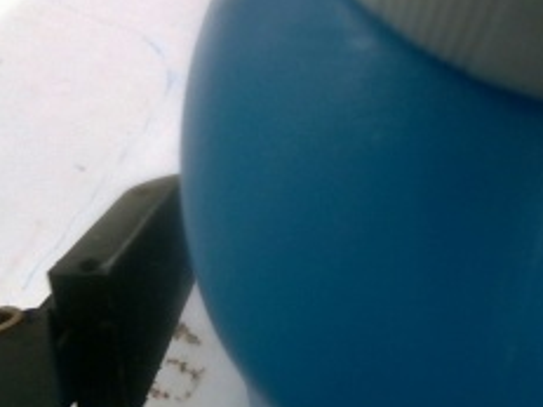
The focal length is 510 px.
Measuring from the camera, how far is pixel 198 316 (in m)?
0.198

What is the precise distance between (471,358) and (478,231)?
1.6 centimetres

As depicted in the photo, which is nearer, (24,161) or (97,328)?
(97,328)

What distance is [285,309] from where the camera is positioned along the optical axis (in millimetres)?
67

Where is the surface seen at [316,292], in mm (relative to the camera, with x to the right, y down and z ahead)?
(6, 11, 65)

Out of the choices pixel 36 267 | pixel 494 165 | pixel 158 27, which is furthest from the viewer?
pixel 158 27

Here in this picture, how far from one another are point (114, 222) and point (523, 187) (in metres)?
0.066

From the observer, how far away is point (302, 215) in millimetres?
65

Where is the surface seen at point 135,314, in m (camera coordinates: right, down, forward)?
(-0.022, 0.018, 0.085)

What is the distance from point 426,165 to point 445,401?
0.030 metres

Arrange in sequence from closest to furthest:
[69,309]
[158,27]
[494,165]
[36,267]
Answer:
1. [494,165]
2. [69,309]
3. [36,267]
4. [158,27]

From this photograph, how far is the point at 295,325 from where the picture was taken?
66mm

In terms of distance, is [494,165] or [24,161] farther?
[24,161]

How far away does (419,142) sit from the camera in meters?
0.060

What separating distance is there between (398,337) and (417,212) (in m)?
0.016

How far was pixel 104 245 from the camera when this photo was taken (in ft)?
0.273

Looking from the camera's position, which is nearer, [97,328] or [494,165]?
[494,165]

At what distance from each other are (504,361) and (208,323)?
0.484 feet

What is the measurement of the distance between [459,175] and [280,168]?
0.073ft

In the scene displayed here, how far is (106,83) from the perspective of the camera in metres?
0.244

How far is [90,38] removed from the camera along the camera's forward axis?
0.256m

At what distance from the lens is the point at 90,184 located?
22.1cm

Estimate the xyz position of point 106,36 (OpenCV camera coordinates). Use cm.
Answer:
(-8.1, -8.3, 25.7)
